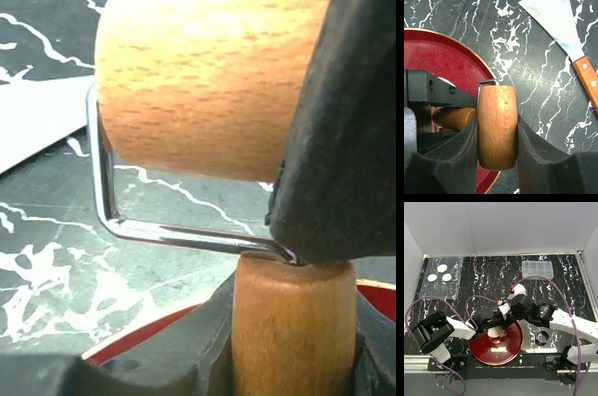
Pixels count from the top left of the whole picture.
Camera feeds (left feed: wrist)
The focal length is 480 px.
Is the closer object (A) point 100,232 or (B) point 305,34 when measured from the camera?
(B) point 305,34

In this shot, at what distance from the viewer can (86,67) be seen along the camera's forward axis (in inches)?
11.27

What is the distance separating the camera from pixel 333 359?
0.078 m

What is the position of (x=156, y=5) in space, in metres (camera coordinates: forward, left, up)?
(0.066, 0.005, 0.025)

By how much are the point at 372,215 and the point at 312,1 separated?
2.9 centimetres

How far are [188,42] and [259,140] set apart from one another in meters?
0.015

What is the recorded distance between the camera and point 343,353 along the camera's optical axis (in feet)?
0.257

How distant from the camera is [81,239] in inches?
9.24

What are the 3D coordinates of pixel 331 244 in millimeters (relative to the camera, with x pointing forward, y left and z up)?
(66, -19, -7)

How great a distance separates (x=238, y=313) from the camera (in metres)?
0.083

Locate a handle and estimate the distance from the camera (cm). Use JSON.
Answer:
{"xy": [293, 367], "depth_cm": 7.7}

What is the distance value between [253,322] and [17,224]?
18.5 cm

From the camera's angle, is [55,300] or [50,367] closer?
[50,367]

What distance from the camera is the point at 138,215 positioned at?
0.784 ft

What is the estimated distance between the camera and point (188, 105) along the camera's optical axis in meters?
0.065

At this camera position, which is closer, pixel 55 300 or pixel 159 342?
pixel 159 342

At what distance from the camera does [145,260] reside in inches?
8.95
